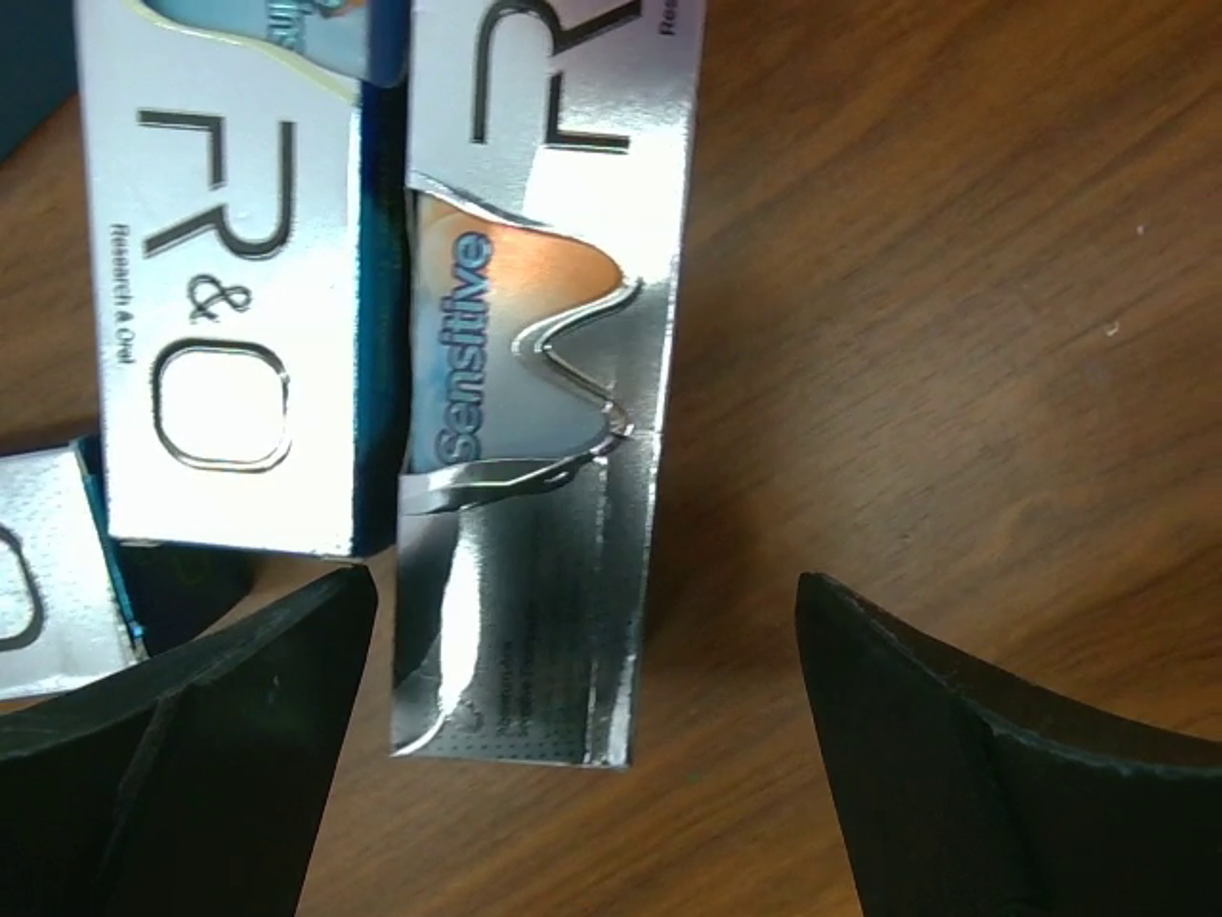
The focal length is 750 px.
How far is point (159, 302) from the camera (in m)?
0.128
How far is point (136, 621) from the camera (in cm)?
14.1
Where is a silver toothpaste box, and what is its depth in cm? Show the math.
Pixel: (554, 109)
Edge pixels: (413, 369), (666, 385)
Size in pixels = sqrt((666 - 413)**2 + (385 - 369)**2) = 254 px
Real size ~ 4.4 cm
Distance from the camera = focal length * real size / size in pixels = 750 * 4.4 / 254 = 13.0 cm
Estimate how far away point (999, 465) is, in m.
0.168
